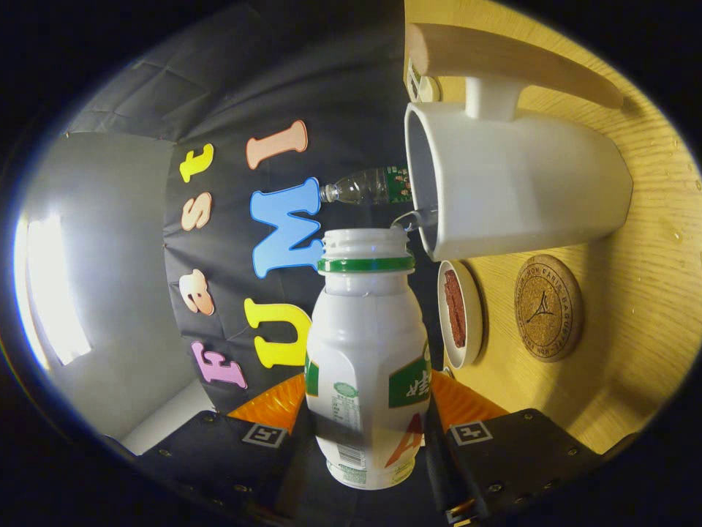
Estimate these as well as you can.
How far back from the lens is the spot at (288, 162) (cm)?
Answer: About 76.4 centimetres from the camera.
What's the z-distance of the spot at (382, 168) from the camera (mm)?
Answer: The depth is 340 millimetres.
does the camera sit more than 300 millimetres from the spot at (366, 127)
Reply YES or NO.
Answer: YES
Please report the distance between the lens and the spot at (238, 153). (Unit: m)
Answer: Depth: 0.793 metres.
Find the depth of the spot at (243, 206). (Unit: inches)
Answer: Roughly 32.4 inches.
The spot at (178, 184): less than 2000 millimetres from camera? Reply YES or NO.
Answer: YES
